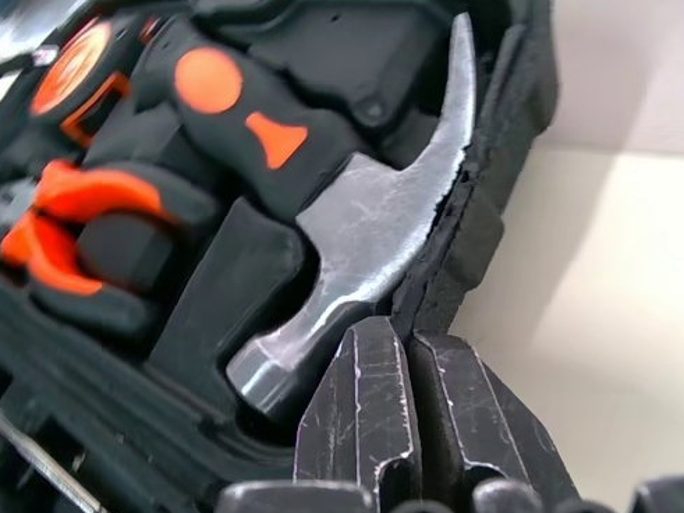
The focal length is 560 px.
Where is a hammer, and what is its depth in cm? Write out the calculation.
Position in the image: (362, 258)
Endpoints: (236, 389), (474, 90)
Size in the image = sqrt((474 - 236)^2 + (389 - 90)^2) = 382 px
Real size ≈ 8.0 cm
Distance = focal length * real size / size in the image = 560 * 8.0 / 382 = 11.7 cm
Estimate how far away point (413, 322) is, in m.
0.102
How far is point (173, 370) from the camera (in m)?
0.137
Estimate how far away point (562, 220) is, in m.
0.134
